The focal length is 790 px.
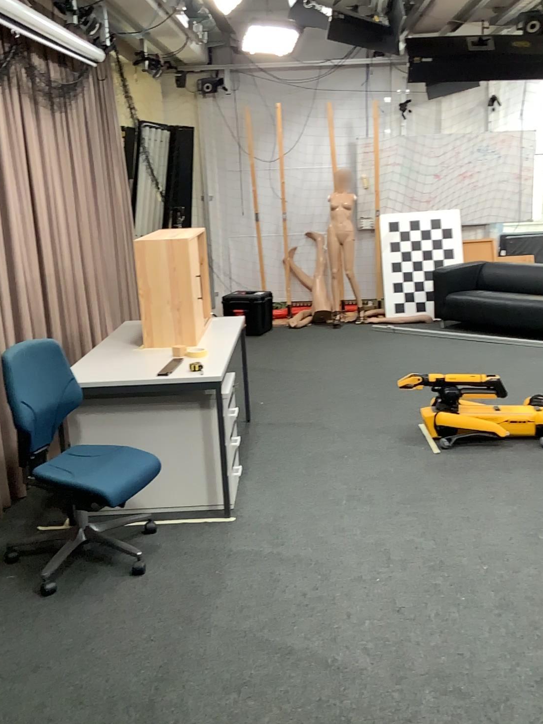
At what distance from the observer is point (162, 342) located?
4.35m

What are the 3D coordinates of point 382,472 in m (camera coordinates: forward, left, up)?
(4.39, -0.62, -0.62)

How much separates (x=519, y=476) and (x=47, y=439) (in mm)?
2448

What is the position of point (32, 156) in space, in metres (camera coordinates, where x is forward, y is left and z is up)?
(4.56, 1.36, 1.17)

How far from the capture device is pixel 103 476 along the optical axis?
11.1 ft

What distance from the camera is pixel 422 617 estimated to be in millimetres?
2927

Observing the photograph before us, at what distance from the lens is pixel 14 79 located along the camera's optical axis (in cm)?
430

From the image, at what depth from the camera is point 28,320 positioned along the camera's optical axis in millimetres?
4435

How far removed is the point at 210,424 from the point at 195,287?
101cm

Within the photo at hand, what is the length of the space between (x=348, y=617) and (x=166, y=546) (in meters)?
1.02

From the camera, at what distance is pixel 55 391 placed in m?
3.51

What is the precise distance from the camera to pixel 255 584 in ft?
10.7

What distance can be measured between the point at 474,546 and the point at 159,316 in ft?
6.75

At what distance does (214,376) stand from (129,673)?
1.55 metres

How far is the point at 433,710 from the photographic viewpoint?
2.41 m

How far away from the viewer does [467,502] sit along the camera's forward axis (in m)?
3.93

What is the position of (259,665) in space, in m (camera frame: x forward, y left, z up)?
(2.69, 0.04, -1.04)

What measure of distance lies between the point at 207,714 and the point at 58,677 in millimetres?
564
